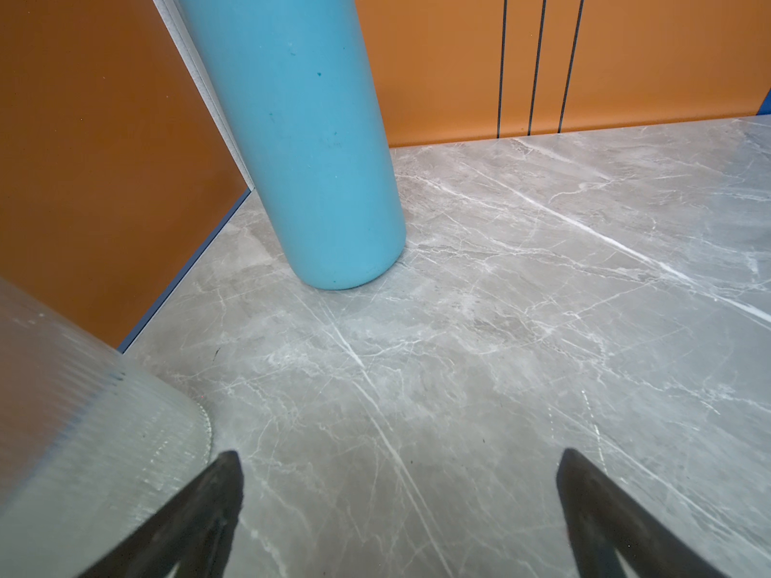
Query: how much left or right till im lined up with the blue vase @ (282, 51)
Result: Left by 0.05 metres.
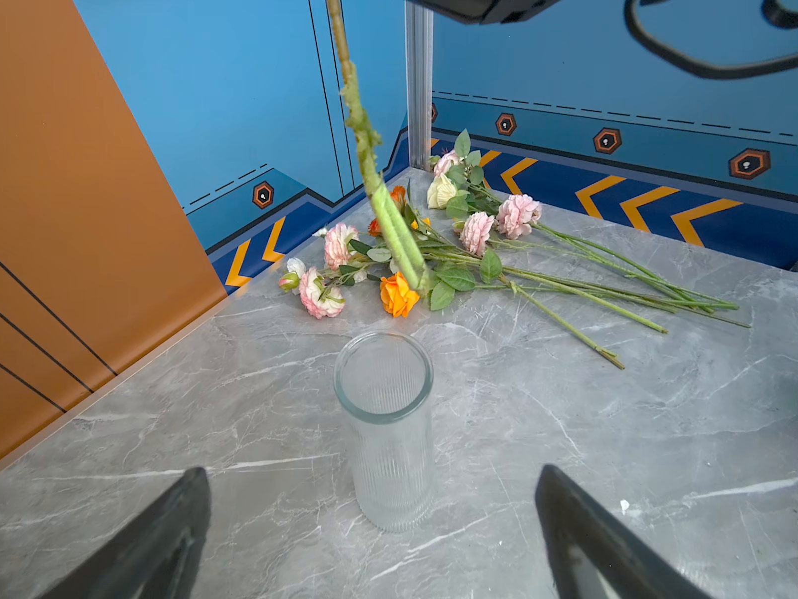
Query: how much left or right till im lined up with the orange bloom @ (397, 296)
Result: Right by 0.04 metres.
